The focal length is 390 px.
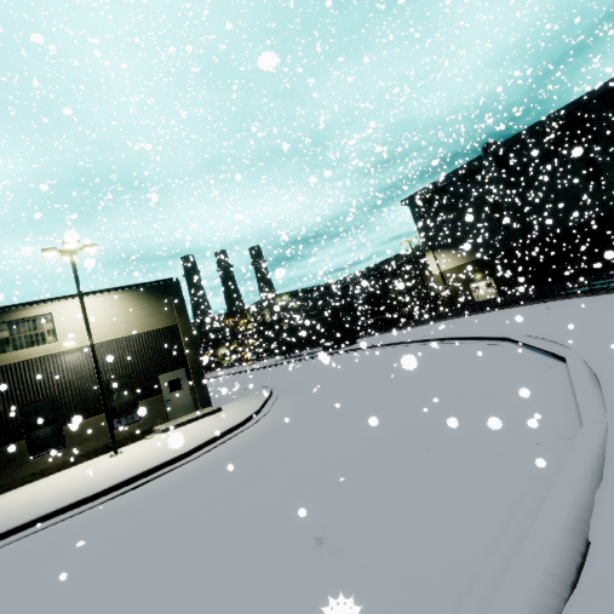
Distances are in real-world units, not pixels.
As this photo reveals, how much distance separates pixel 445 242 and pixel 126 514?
47822mm

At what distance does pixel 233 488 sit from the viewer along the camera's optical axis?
30.7 feet

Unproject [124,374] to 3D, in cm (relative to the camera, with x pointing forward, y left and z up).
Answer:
(1992, 959, -350)

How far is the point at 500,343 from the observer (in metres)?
17.6

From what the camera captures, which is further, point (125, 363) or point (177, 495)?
point (125, 363)

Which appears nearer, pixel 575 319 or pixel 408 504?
pixel 408 504

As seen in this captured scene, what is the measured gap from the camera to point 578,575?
379cm

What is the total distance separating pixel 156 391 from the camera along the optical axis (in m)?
20.7

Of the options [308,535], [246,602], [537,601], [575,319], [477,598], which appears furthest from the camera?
[575,319]

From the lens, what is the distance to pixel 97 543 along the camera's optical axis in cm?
826

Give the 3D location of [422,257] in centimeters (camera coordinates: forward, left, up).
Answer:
(6320, -1828, 814)

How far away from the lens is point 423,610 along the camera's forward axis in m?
4.22

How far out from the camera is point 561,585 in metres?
3.70

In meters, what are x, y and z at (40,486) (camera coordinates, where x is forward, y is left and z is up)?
(14.48, 10.08, -6.72)

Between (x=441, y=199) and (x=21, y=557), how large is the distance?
50.2m

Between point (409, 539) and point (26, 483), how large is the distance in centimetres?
1842

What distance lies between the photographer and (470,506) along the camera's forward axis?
232 inches

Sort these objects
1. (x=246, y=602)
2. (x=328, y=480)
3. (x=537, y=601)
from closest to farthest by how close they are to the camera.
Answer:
(x=537, y=601)
(x=246, y=602)
(x=328, y=480)

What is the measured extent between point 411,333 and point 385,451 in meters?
24.6

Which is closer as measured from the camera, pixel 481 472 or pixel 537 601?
pixel 537 601

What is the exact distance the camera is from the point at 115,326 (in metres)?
20.1

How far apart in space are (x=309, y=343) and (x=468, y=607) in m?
38.8

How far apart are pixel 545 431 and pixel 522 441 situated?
0.54m
